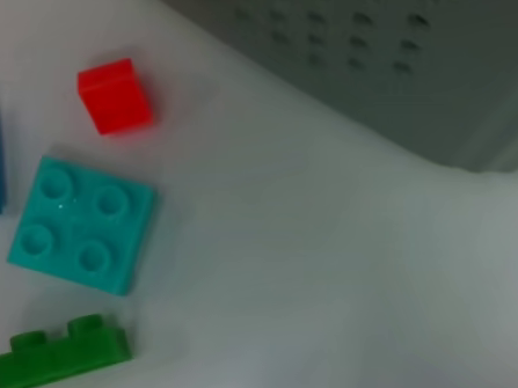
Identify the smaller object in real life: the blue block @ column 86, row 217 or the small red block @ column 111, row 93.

small red block

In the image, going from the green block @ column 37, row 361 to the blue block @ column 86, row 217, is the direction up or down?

up

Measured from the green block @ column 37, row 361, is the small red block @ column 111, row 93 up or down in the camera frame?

up

